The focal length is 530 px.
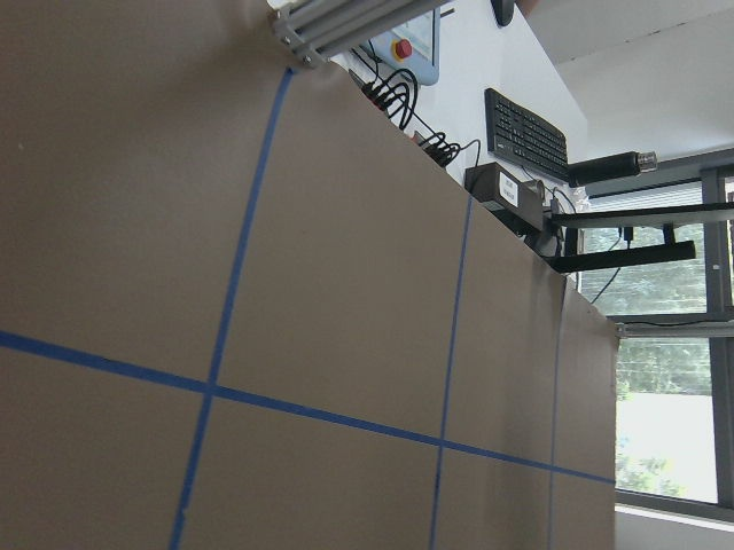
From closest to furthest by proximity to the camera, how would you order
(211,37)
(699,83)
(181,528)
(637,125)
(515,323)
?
(181,528) < (211,37) < (515,323) < (699,83) < (637,125)

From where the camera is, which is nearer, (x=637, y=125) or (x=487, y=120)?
(x=487, y=120)

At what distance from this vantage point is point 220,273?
1.658 feet

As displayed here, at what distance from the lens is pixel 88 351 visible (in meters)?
0.41

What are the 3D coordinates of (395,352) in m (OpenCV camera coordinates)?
(0.037, 0.099, 0.698)

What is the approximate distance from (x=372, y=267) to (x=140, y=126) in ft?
1.04

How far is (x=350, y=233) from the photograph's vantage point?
25.52 inches

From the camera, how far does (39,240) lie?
39.1cm

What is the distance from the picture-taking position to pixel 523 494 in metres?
0.94

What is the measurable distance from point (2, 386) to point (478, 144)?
0.95 m

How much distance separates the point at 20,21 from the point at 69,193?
0.13 metres

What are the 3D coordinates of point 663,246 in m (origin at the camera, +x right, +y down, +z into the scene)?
(0.645, -0.066, 1.157)

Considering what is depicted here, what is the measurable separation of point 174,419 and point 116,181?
0.680ft

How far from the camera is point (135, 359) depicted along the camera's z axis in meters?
0.44

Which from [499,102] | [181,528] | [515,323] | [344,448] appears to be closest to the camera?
[181,528]

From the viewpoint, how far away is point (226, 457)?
496 mm

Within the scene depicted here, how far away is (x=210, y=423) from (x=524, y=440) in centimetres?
65.5

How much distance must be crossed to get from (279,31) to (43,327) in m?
0.38

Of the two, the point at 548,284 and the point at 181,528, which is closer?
the point at 181,528

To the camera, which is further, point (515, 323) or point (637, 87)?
point (637, 87)

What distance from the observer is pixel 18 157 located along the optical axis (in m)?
0.38

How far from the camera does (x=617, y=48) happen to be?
2167 millimetres

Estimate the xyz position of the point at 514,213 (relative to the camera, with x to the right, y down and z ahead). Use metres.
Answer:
(0.303, -0.131, 1.096)
